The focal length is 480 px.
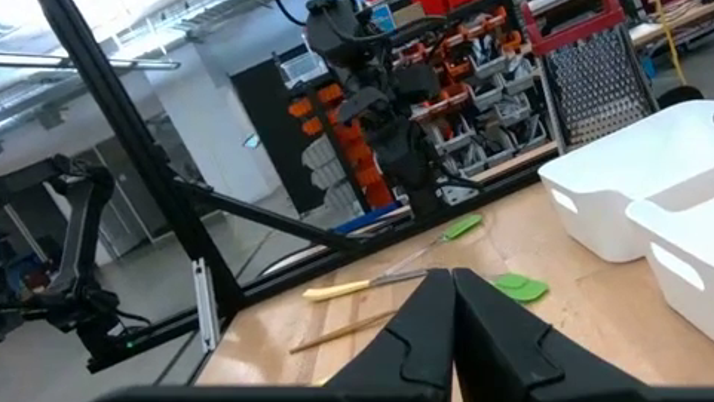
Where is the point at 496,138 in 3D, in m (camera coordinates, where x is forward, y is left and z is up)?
(2.392, -0.712, 0.317)

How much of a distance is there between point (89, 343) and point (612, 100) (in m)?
0.896

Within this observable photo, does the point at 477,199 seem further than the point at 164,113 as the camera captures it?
No

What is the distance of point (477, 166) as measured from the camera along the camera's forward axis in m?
2.375

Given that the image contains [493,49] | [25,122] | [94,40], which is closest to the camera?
[94,40]

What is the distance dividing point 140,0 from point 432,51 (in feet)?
10.817

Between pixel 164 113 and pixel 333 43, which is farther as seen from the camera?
pixel 164 113

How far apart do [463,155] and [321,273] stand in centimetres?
176.5

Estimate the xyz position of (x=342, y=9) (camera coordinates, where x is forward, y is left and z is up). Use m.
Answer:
(0.567, 0.016, 0.224)

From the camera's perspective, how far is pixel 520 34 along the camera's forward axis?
221.8 cm

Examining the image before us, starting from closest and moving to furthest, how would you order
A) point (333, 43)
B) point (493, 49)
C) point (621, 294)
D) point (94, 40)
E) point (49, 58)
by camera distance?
1. point (621, 294)
2. point (333, 43)
3. point (94, 40)
4. point (493, 49)
5. point (49, 58)

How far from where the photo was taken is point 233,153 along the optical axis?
5.042 metres

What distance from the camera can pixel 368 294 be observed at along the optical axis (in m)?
0.630

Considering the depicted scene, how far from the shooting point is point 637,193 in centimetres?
51.0

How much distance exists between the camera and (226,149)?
503.8 cm

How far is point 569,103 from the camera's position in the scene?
2.010 ft

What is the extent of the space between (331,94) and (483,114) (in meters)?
0.901

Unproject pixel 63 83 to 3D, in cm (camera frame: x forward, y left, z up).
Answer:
(467.8, 270.3, 108.2)

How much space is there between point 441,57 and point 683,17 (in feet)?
3.931

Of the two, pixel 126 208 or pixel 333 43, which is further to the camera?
pixel 126 208

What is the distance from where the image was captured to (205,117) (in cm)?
499.4

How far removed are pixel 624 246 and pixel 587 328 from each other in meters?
0.097

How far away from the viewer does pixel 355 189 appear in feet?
9.659
